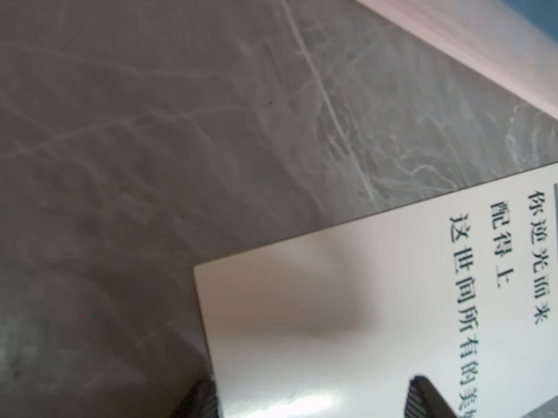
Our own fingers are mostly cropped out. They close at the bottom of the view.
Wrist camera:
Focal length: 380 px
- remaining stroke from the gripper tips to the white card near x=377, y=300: 23 mm.
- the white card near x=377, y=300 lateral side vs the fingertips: Right.
